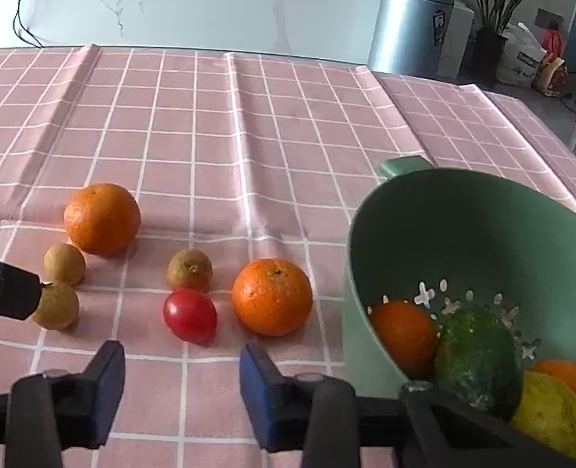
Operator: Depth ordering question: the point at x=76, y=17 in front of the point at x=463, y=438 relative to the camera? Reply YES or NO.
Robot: NO
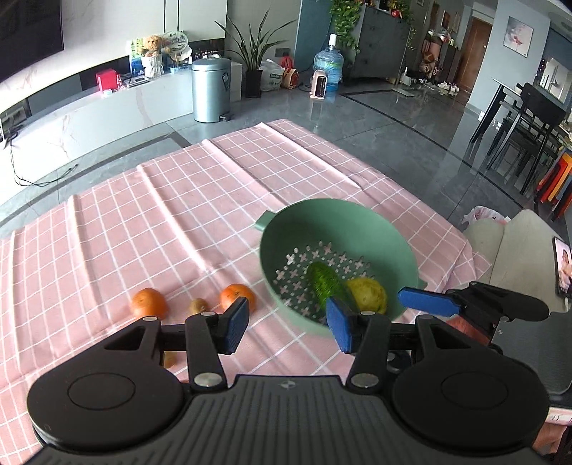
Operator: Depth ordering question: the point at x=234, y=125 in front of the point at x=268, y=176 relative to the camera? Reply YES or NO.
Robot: NO
